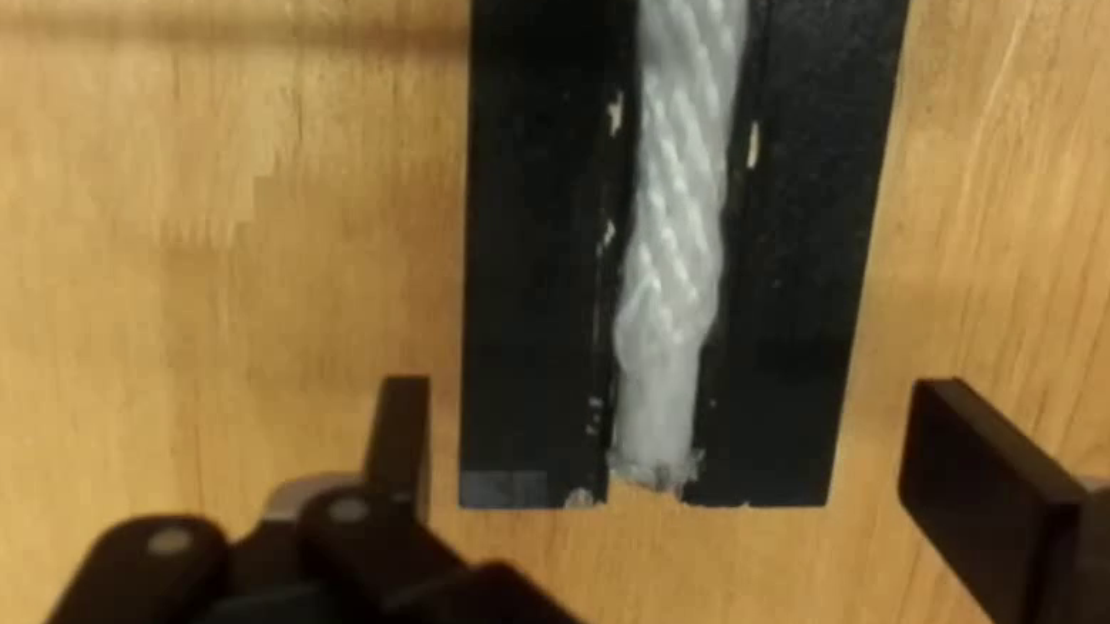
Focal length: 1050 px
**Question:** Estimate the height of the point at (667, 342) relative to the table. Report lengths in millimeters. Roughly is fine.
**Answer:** 58

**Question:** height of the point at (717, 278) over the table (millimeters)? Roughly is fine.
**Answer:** 57

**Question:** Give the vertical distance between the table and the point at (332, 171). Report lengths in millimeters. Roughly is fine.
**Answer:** 0

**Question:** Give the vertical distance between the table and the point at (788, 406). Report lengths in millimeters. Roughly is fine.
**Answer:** 58

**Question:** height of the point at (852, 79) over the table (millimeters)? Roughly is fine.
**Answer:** 58

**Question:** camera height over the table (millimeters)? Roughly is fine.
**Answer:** 224

